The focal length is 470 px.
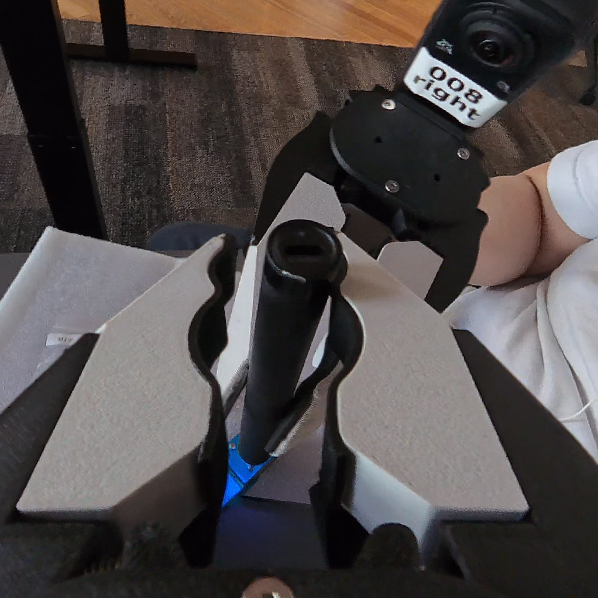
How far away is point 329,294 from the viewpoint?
11.3 cm

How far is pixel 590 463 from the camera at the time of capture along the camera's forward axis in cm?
7.2

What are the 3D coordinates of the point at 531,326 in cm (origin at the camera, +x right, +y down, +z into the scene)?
(18.2, 1.9, 38.2)

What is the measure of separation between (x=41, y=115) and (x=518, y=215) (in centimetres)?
65.5

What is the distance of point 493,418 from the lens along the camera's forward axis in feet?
0.255

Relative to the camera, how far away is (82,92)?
1.519 meters

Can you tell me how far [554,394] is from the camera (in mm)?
337

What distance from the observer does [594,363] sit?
1.054 ft

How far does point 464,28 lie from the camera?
155 millimetres

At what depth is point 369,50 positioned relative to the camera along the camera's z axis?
6.617ft

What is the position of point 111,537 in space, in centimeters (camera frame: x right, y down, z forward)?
(-2.5, 3.2, 6.4)

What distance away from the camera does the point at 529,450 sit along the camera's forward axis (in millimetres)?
73

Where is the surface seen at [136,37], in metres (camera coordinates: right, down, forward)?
(-0.626, -1.007, 1.735)
